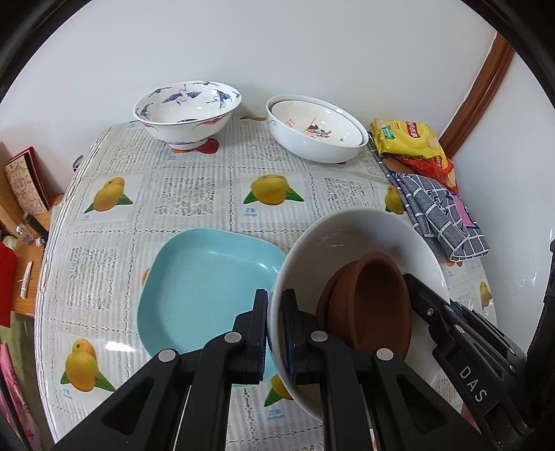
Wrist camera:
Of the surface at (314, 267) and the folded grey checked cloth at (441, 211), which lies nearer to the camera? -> the surface at (314, 267)
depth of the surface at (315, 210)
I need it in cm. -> 30 cm
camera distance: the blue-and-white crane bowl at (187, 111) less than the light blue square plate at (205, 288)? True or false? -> false
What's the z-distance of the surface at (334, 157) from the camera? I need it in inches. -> 13 in
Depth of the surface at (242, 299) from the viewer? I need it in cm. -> 21 cm
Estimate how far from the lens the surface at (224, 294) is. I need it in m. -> 0.21 m
